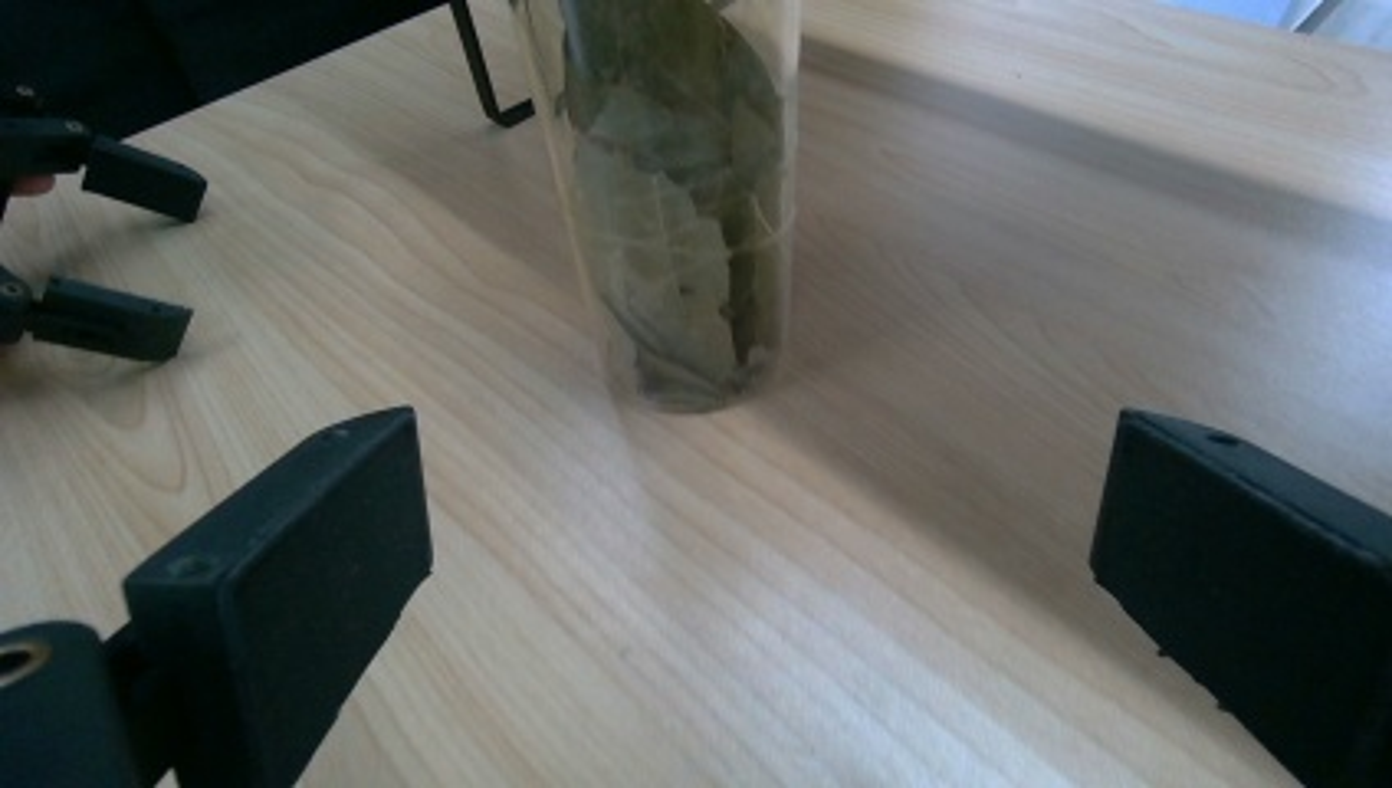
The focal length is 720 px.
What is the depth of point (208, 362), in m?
0.259
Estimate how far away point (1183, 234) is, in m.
0.263
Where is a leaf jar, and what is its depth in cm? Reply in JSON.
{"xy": [664, 73], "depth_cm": 15.5}
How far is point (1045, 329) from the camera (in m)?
0.238
